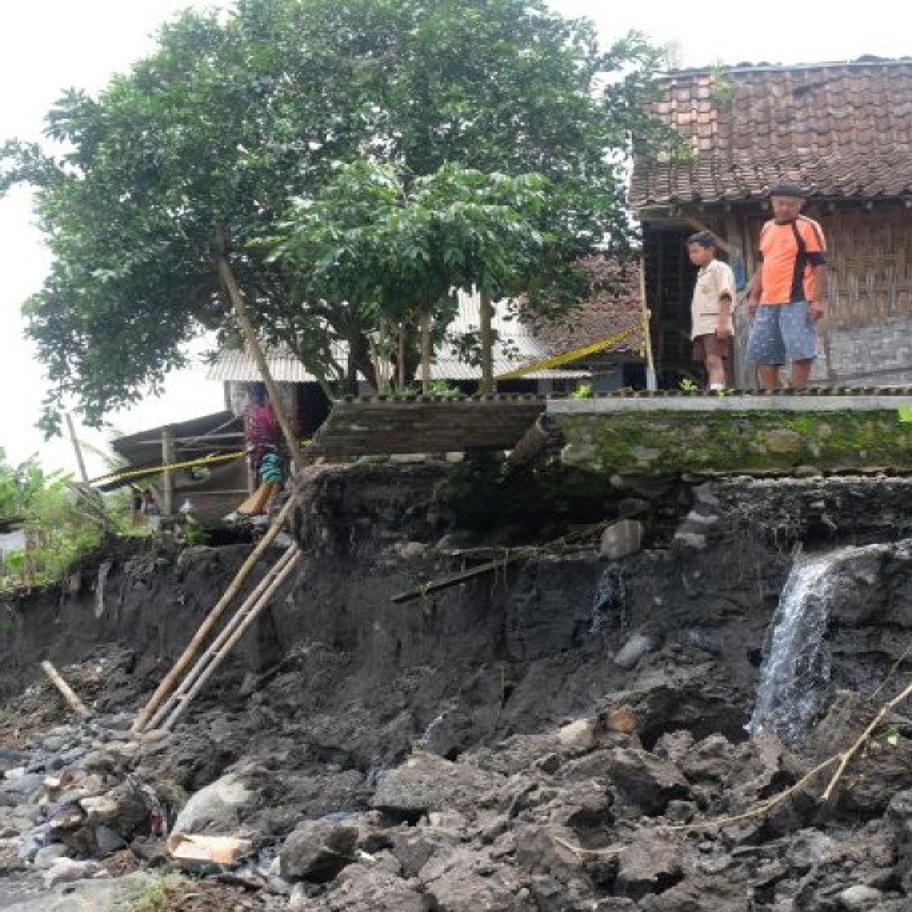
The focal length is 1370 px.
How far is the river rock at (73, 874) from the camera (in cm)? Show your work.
Edges: (42, 875), (98, 868)
Actual span ≈ 38.3 cm
Span in pixels = √((98 - 42)² + (875 - 868)²) = 56 px
Depth = focal length · actual span / span in pixels = 1370 · 38.3 / 56 = 937.0 cm
